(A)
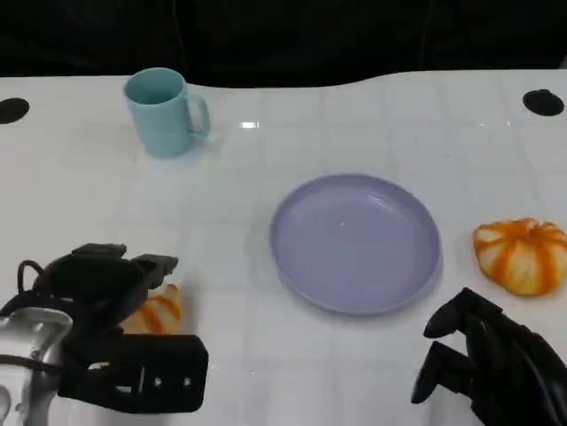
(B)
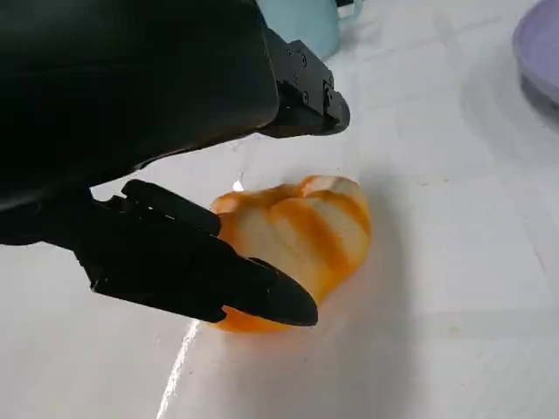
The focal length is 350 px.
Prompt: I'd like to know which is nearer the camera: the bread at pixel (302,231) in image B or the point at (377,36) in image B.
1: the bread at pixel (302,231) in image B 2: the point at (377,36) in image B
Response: 1

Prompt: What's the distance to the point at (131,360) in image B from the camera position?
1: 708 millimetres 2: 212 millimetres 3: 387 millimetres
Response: 2

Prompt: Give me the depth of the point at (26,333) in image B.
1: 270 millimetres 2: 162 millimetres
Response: 1

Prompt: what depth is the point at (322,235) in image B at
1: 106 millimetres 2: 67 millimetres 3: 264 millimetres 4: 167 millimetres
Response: 4

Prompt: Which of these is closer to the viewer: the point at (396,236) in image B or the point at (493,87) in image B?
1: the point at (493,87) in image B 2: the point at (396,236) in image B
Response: 2

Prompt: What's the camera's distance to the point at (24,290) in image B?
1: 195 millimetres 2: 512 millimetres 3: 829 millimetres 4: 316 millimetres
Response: 4

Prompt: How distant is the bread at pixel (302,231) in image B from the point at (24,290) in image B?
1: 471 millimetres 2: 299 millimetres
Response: 2

